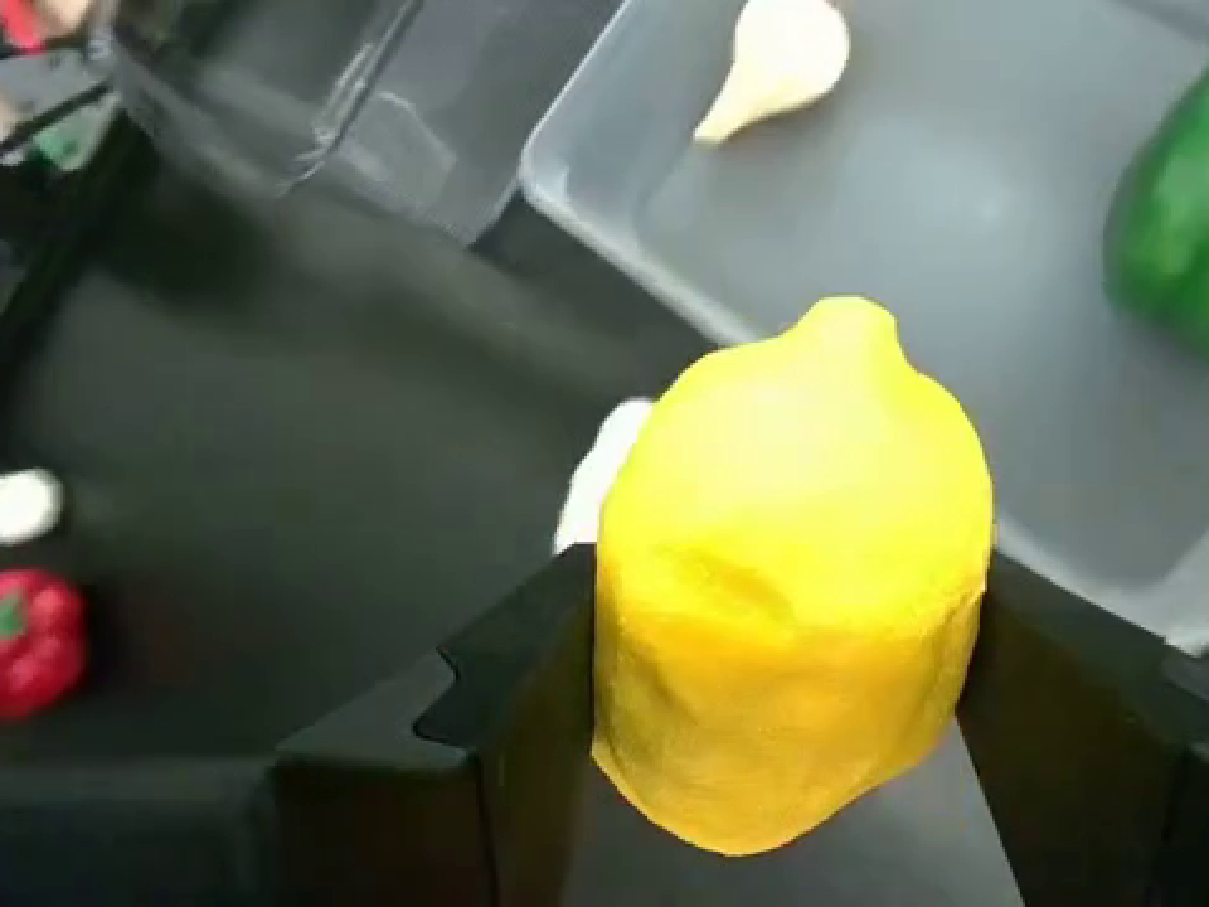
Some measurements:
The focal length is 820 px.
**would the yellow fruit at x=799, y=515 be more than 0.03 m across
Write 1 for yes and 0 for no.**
1

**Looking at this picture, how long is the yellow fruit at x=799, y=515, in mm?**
Probably 61 mm.

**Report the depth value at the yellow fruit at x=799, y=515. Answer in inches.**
Depth: 3.3 in.

